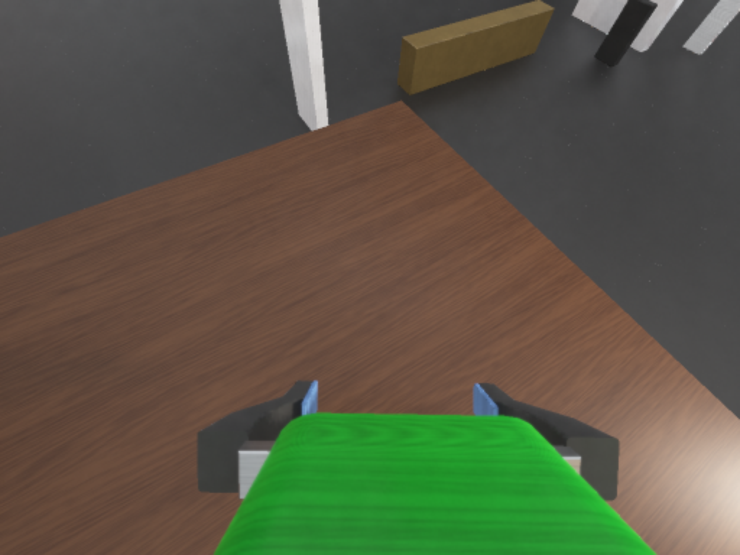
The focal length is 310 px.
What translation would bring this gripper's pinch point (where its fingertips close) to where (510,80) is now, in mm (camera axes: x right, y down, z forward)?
(750, -1119, 1537)

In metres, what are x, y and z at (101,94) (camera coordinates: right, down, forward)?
(-1.278, -0.871, 1.479)

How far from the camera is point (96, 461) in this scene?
7.85 inches

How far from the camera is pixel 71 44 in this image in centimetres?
168.1

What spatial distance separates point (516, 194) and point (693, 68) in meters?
1.649

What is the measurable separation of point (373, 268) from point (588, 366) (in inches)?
7.40

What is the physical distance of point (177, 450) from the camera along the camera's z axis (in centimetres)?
20.4

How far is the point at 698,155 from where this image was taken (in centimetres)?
143.4

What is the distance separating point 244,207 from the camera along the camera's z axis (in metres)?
0.305

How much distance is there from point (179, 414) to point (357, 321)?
0.140 m

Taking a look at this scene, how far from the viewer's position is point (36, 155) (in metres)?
1.270

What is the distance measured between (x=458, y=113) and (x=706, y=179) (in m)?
1.111

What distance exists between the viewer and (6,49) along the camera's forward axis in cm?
163.0

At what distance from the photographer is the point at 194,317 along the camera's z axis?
249 mm

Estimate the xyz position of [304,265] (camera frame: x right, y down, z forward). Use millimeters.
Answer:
(-58, -11, 276)

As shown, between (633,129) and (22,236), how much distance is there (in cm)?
212.7

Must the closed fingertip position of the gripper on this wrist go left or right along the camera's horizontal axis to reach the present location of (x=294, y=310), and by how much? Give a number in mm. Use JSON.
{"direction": "left", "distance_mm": 74}

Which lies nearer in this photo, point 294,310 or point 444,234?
point 294,310

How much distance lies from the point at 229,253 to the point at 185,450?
154 millimetres

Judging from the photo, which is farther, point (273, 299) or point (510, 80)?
point (510, 80)

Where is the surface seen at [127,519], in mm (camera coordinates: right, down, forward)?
(-145, 145, 186)

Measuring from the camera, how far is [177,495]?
193 millimetres

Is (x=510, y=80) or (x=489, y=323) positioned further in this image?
(x=510, y=80)

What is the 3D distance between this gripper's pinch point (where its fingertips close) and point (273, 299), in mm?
154
